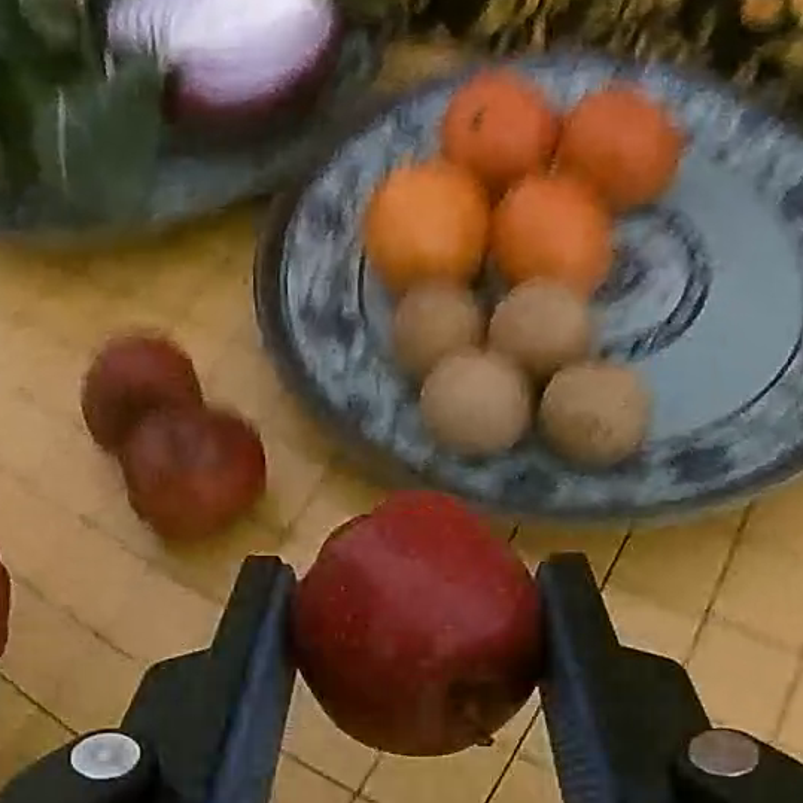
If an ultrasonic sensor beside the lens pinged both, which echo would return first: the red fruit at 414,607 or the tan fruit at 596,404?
The red fruit.

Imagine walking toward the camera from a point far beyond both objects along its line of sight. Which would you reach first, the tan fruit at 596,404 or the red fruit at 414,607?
The tan fruit.

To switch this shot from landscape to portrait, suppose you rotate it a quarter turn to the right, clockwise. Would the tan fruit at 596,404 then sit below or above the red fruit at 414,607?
Below.

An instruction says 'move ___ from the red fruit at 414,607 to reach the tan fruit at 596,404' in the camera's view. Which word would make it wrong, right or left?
Left.

